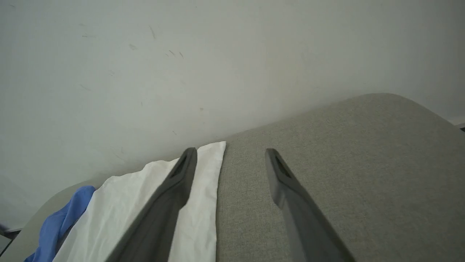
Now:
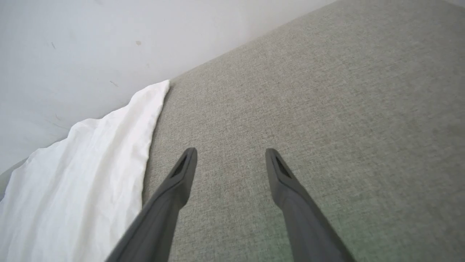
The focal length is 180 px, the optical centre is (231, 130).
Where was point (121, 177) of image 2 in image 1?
[198, 209]
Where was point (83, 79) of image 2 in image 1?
[154, 127]
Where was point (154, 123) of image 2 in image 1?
[218, 173]
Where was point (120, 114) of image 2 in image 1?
hidden
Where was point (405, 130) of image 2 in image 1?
[384, 203]
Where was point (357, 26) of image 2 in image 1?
[362, 126]
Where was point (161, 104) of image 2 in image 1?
[221, 159]
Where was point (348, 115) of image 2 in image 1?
[352, 189]
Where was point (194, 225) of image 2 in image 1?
[253, 247]
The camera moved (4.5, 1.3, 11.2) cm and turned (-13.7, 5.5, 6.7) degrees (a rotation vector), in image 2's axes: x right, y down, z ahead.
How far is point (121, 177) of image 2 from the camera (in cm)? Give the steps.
In image 1: (198, 209)
Lens distortion: small
Without the rotation = (198, 209) rotated by (13.7, -5.5, -6.7) degrees = (189, 167)
Parallax in x = 189 − 121 = 68 px
Pixels from centre = 189 − 231 = -42 px
Depth = (focal length × move right − pixels from centre × move ahead) ÷ parallax = (180 × 4.5 − (-42) × 11.2) ÷ 68 = (810 − (-470.4)) ÷ 68 = 1280.4 ÷ 68 = 18.8 cm
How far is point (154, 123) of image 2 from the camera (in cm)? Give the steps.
In image 1: (218, 173)
Lens distortion: small
Without the rotation = (218, 173) rotated by (13.7, -5.5, -6.7) degrees = (204, 132)
Parallax in x = 204 − 154 = 50 px
Pixels from centre = 204 − 231 = -27 px
Depth = (focal length × move right − pixels from centre × move ahead) ÷ parallax = (180 × 4.5 − (-27) × 11.2) ÷ 50 = (810 − (-302.4)) ÷ 50 = 1112.4 ÷ 50 = 22.2 cm
